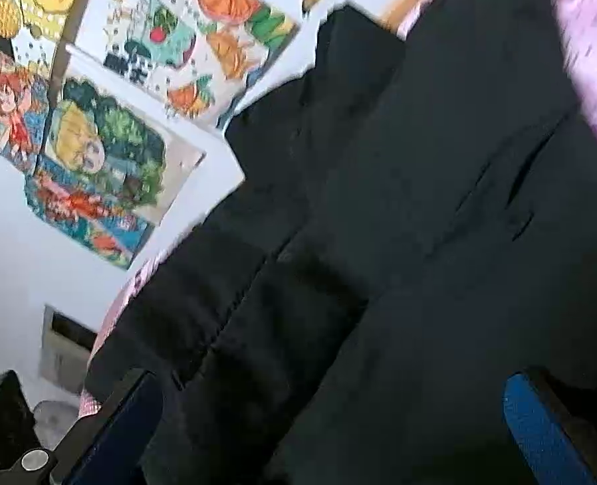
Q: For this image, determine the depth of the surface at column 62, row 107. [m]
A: 0.743
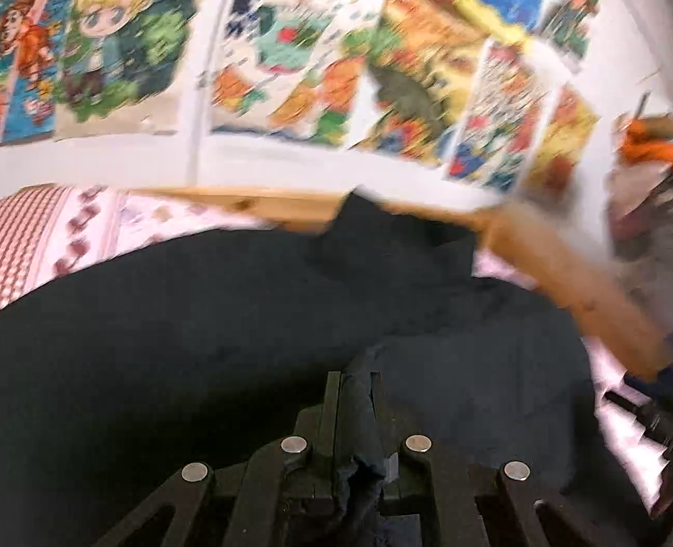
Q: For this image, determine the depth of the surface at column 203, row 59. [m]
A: 0.412
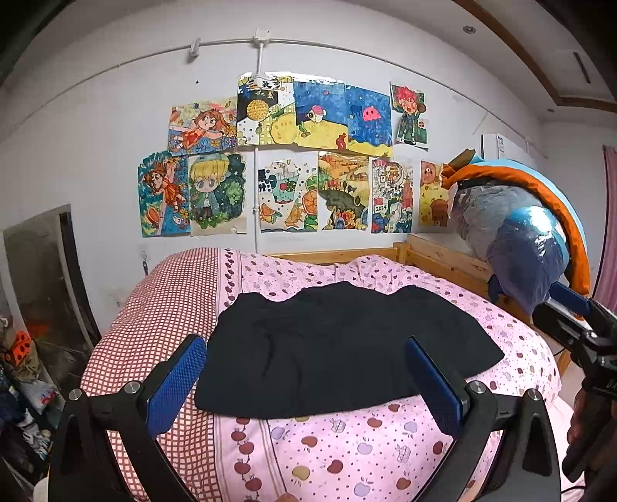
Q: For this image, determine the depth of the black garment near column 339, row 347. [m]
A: 0.311
